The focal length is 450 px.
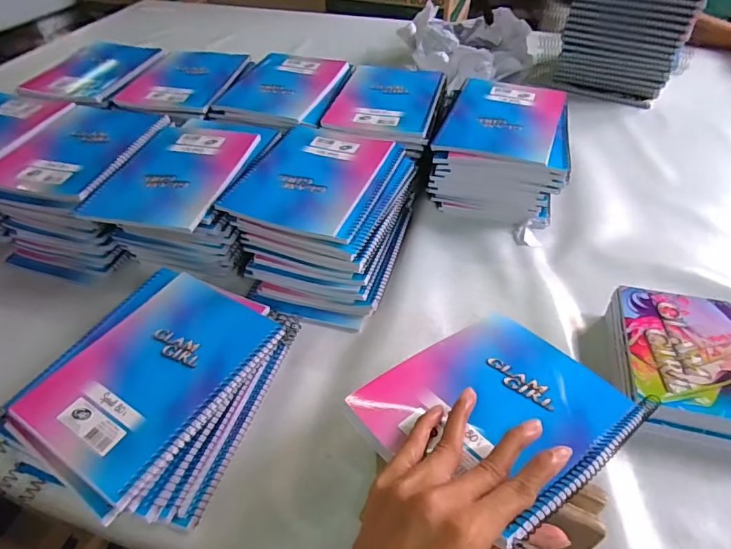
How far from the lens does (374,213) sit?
0.517 meters

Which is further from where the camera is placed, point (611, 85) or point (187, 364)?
point (611, 85)

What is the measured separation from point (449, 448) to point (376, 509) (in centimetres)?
6.0

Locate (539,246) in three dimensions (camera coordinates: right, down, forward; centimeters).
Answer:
(23.6, -3.8, 60.6)

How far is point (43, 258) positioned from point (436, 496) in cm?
61.7

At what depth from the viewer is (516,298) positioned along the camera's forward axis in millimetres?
550

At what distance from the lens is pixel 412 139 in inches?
23.85

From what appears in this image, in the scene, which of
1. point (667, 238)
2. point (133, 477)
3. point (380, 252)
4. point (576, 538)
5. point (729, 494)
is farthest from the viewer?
point (667, 238)

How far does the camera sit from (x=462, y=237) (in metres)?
0.622

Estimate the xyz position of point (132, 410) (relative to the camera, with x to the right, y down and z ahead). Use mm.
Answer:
(-204, 119, 392)

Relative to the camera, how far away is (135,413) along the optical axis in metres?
0.391

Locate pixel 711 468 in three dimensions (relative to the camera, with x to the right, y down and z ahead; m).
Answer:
(0.312, 0.175, 0.404)

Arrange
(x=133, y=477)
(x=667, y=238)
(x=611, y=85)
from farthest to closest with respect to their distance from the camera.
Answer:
(x=611, y=85)
(x=667, y=238)
(x=133, y=477)

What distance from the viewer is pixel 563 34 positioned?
0.873 meters

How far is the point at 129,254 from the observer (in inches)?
24.24

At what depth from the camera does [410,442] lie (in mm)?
297

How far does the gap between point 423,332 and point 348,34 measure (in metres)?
0.902

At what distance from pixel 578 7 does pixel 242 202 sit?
0.753m

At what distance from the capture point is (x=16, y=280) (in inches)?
24.23

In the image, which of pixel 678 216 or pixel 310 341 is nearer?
pixel 310 341

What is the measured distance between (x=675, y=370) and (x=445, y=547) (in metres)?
0.323

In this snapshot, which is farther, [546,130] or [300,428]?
[546,130]

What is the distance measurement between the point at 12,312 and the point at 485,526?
65.4cm
